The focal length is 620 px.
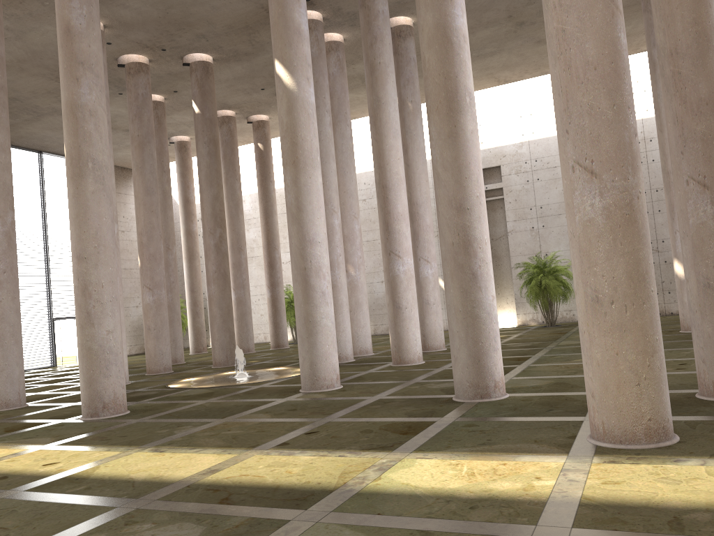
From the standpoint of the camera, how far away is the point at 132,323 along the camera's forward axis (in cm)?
3409

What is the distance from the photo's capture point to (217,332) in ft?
66.7

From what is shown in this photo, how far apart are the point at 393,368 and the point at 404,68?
9704mm

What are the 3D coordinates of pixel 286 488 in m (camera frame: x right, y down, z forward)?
(-0.65, 2.06, 5.78)

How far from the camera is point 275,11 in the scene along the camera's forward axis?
41.9 feet

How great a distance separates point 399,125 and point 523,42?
9094mm

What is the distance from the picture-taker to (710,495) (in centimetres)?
460

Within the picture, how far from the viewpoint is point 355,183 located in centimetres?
2019

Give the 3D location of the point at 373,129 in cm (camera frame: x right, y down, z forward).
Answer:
(43, -361, 1613)

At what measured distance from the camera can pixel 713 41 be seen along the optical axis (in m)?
8.04

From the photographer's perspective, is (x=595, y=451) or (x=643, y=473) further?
(x=595, y=451)

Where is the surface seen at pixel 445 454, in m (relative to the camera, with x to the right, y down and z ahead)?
(0.93, 1.96, 6.49)

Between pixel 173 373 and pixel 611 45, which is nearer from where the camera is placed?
pixel 611 45

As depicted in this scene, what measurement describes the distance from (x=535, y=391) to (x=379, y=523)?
5.88 m

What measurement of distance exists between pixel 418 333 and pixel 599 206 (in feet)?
32.4

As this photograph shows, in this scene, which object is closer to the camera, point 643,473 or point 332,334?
point 643,473

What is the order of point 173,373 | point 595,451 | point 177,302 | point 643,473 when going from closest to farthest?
1. point 643,473
2. point 595,451
3. point 173,373
4. point 177,302

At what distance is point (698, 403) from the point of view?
25.9 ft

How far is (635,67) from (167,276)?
2101cm

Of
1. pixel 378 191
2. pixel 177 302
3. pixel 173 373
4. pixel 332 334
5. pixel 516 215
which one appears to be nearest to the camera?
pixel 332 334

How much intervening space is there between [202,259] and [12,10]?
19.8 m

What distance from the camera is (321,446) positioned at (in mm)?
7416

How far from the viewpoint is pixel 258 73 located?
22990 mm
